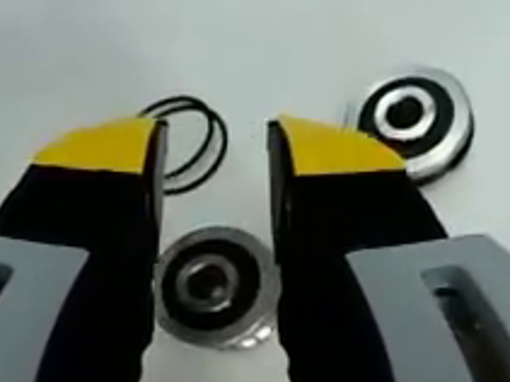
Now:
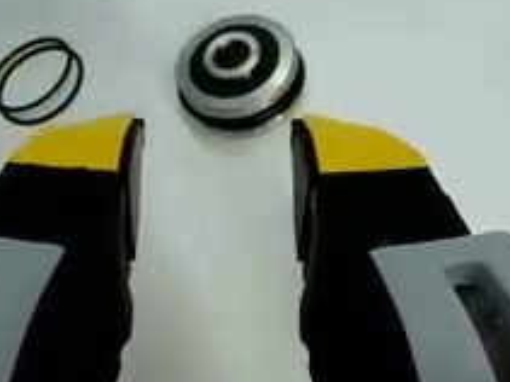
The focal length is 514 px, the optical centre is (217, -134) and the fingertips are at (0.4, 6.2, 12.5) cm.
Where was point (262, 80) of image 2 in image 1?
[439, 138]
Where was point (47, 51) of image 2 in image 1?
[185, 111]
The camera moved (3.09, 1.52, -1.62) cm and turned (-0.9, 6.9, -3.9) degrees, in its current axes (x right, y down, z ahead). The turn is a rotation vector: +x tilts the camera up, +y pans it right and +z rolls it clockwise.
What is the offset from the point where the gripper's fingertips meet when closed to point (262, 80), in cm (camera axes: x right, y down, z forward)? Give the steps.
Match in image 1: (439, 138)
Lens distortion: too large to triangulate
Estimated depth ≈ 15.2 cm
Right of the camera ≈ 1.4 cm
Down from the camera ≈ 6.8 cm
Offset = (right, down, depth) − fingertips = (1.4, 6.8, 15.2) − (0.4, 6.2, 12.5) = (1.0, 0.6, 2.7) cm
Between the fingers? no
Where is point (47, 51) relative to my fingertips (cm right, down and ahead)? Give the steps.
Match in image 1: (185, 111)
Lens distortion: too large to triangulate
Estimated depth ≈ 21.3 cm
Right of the camera ≈ -7.7 cm
Down from the camera ≈ 8.4 cm
Offset = (right, down, depth) − fingertips = (-7.7, 8.4, 21.3) − (0.4, 6.2, 12.5) = (-8.1, 2.2, 8.8) cm
Between the fingers? no
